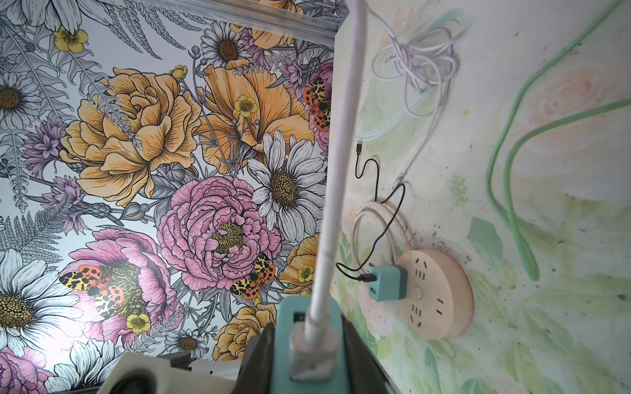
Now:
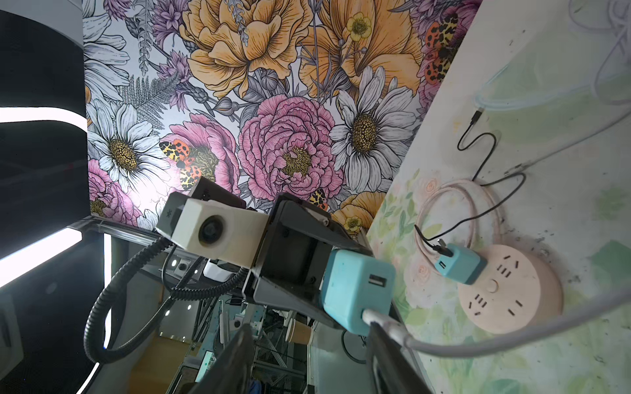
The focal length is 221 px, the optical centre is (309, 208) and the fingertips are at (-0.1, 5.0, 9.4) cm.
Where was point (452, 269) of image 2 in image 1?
[380, 292]
